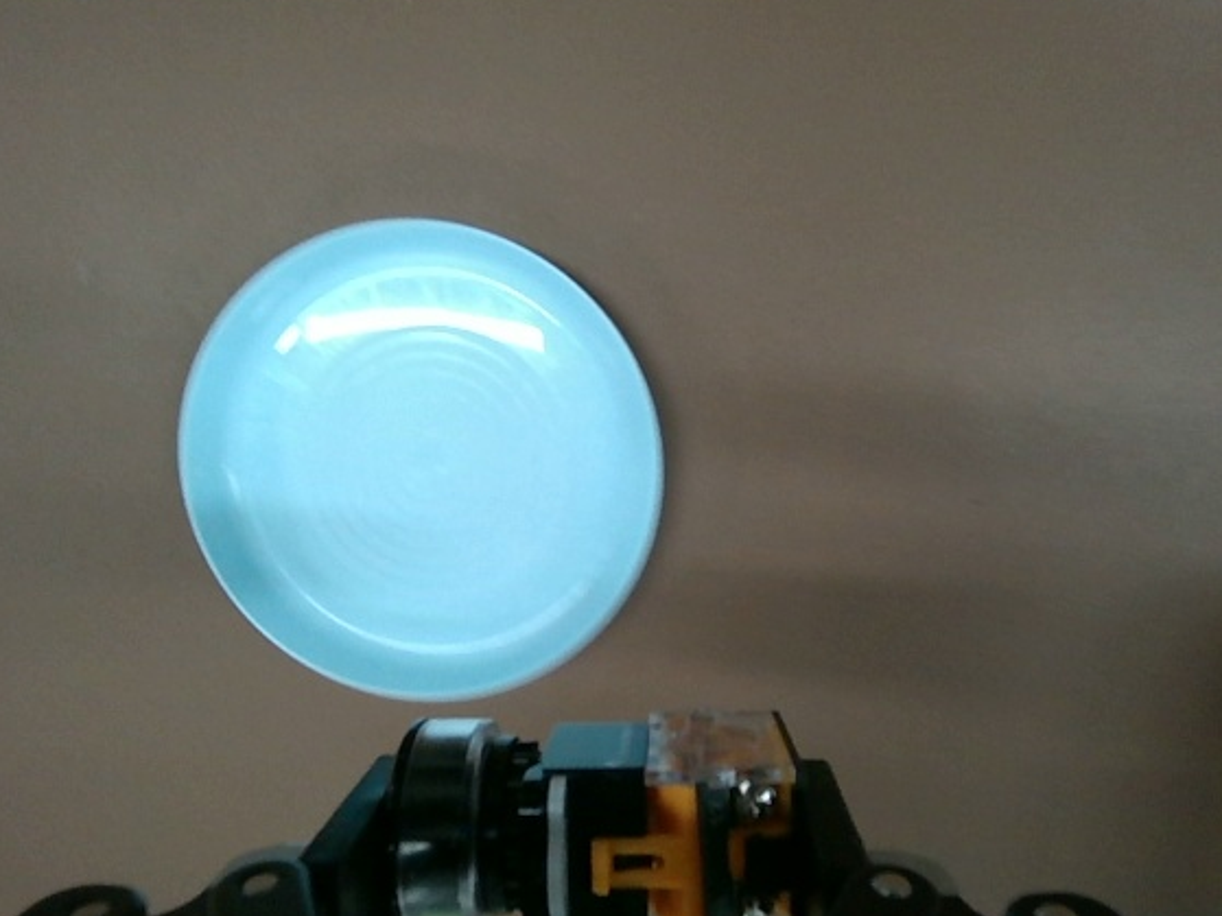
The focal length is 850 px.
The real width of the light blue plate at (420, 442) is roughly 7 inches.
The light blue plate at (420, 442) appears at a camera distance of 13 inches.
